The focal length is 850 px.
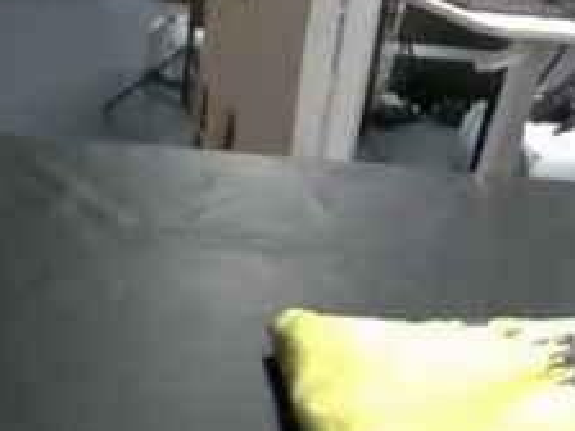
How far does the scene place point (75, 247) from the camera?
53.0 centimetres

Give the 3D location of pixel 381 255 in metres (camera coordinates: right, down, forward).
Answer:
(0.061, 0.028, 0.597)

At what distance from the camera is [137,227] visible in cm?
57.3

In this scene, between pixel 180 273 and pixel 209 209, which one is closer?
pixel 180 273

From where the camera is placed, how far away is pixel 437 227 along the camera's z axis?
2.155 feet

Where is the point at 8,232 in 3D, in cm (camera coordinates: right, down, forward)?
(-18.3, 1.0, 53.4)

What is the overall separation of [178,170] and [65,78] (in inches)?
130.89

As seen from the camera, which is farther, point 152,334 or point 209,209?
point 209,209

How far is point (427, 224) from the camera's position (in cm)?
65.9

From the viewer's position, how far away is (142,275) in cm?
51.2

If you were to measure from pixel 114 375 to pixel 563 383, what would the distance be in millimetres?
209

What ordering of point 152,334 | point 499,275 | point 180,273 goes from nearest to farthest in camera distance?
point 152,334 → point 180,273 → point 499,275

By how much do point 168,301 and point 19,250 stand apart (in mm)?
106

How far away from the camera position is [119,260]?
52.5 cm

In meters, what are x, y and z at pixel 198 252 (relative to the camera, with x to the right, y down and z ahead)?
(-0.060, 0.025, 0.555)

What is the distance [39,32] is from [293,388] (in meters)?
4.532

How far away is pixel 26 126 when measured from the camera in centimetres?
314.9

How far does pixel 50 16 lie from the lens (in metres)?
4.936

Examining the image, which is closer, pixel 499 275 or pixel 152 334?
pixel 152 334

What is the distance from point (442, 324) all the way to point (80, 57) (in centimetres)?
399.9

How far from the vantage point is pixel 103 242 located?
21.44 inches

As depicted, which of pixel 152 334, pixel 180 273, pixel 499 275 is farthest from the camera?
pixel 499 275

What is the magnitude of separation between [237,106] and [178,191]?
3.539 feet
